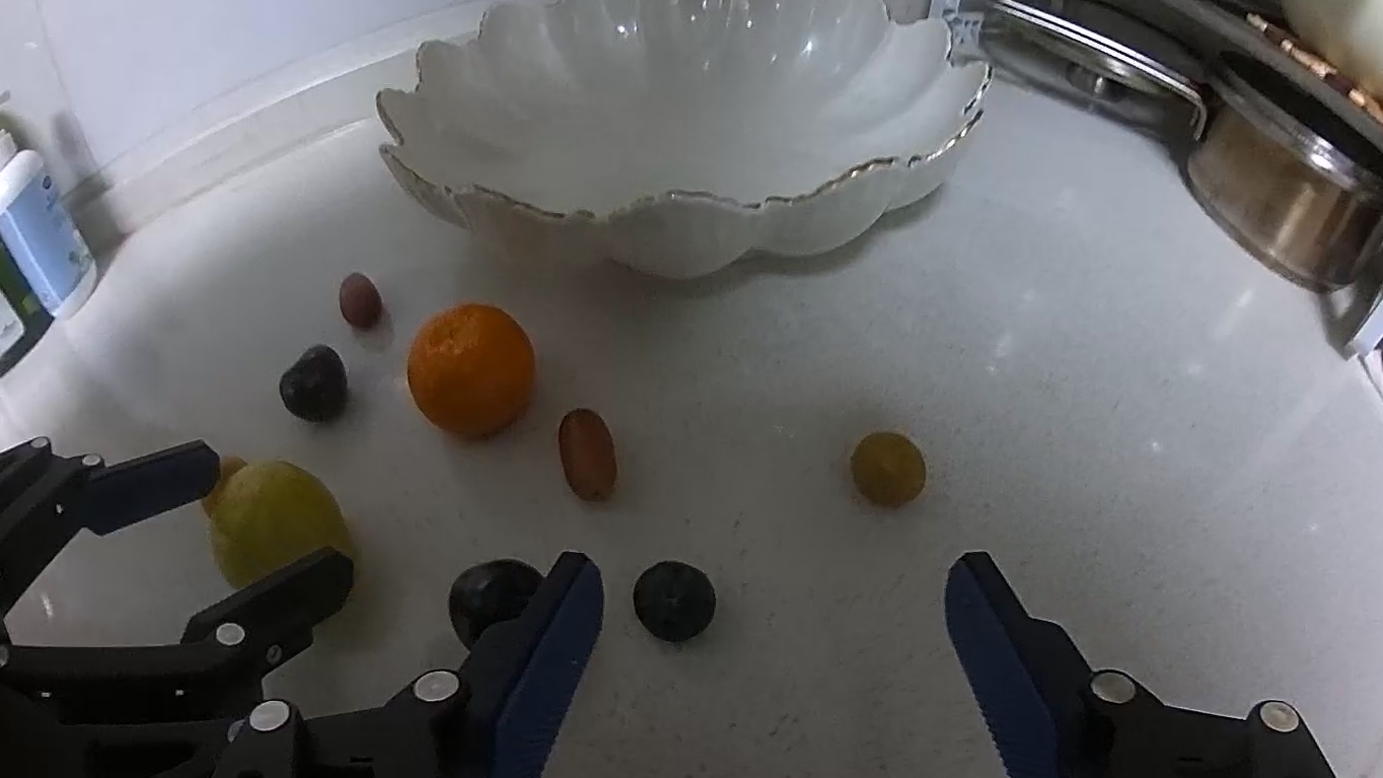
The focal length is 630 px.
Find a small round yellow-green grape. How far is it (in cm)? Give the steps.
Location: (888, 470)
Edge pixels: (850, 470), (927, 470)
Size in the image = 927 - 850 = 77 px
True size ≈ 2.3 cm
Distance = focal length * true size / size in the image = 630 * 2.3 / 77 = 18.8 cm
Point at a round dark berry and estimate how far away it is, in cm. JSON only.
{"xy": [673, 598], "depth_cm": 15.6}
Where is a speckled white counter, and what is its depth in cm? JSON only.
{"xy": [866, 675], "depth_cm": 15.7}
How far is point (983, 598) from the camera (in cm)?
9.3
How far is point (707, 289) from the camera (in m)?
0.247
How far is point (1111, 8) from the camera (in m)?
0.438
